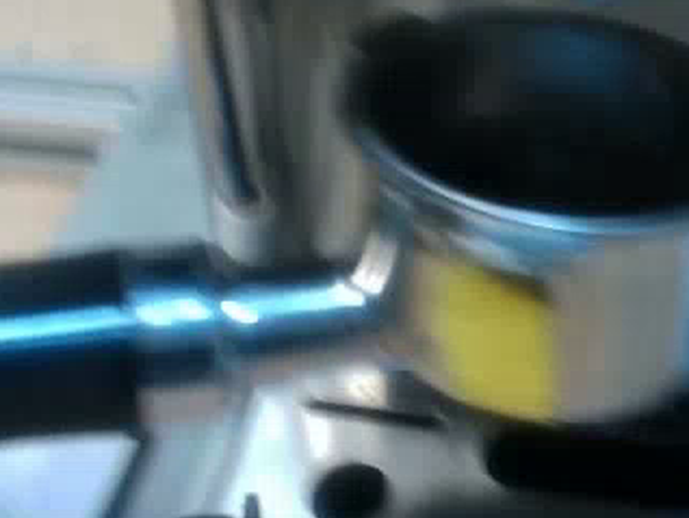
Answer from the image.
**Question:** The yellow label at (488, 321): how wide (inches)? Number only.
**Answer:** 0.8

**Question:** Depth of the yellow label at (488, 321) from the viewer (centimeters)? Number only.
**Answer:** 20.2

